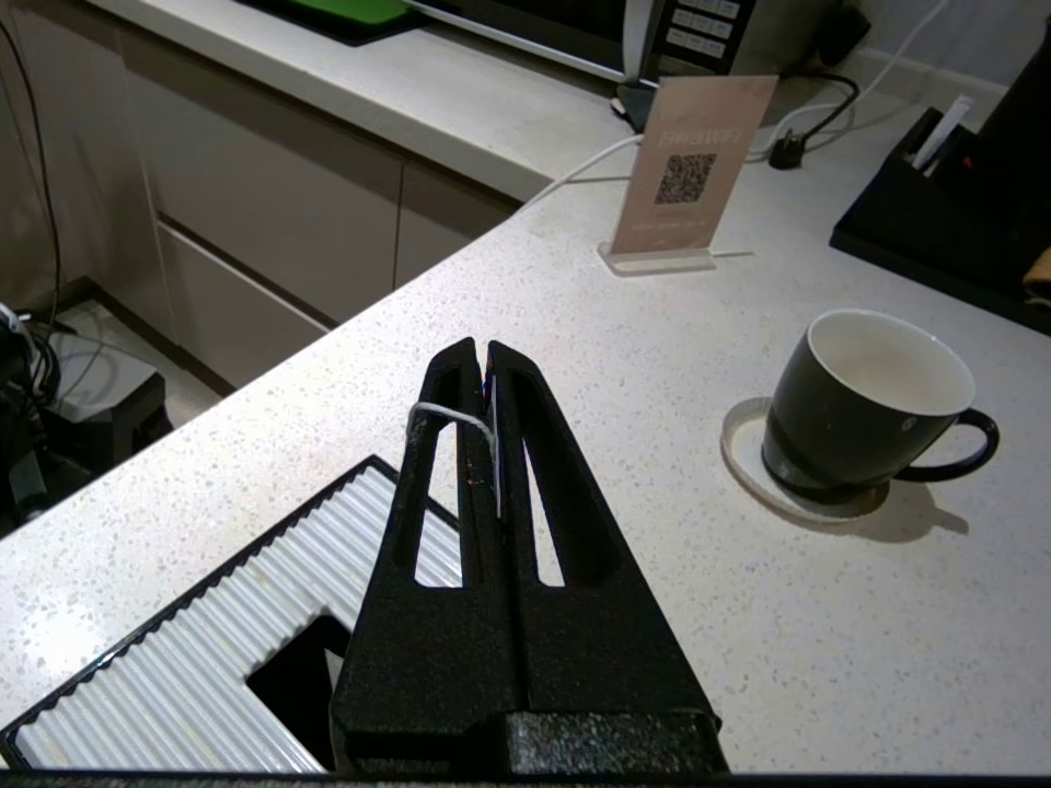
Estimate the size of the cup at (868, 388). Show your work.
Actual size ≈ 10.4 cm
Edges: (852, 309), (887, 481)
Apparent size = √((887 − 852)² + (481 − 309)²) = 176 px
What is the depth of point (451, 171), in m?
0.822
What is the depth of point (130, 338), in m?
1.683
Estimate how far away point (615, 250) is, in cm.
60.8
